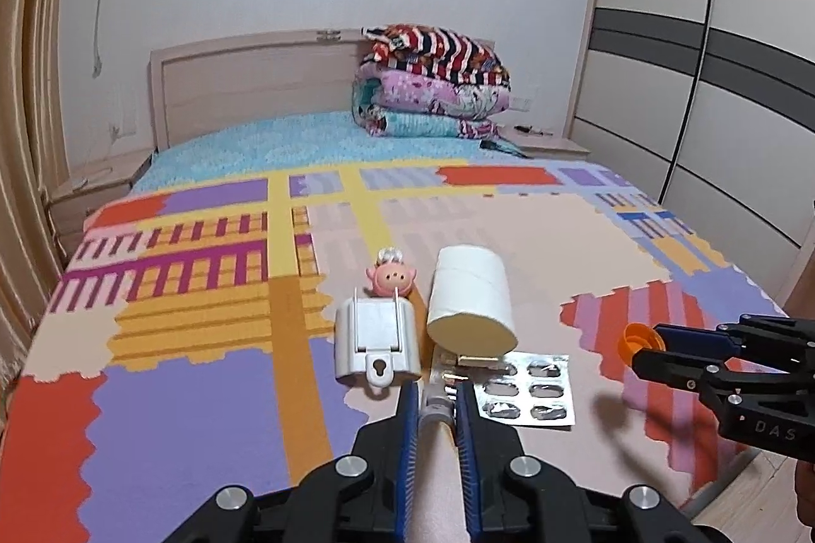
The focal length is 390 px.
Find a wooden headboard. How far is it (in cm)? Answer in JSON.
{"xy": [212, 85], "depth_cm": 143.3}
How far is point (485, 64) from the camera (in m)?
1.519
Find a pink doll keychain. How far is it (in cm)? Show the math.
Pixel: (391, 276)
Edges: (366, 272), (416, 272)
Span in the image = 416 - 366 = 50 px
Actual span: about 3.7 cm
Depth = focal length * actual span / span in the image = 390 * 3.7 / 50 = 28.9 cm
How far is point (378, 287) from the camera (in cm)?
27.7
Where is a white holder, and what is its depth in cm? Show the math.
Pixel: (373, 330)
Edges: (334, 339), (416, 339)
Span in the image = 416 - 334 = 82 px
Actual span: about 5.1 cm
Depth = focal length * actual span / span in the image = 390 * 5.1 / 82 = 24.3 cm
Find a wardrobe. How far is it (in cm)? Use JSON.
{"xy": [724, 68], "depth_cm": 119.7}
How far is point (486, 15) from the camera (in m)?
1.702
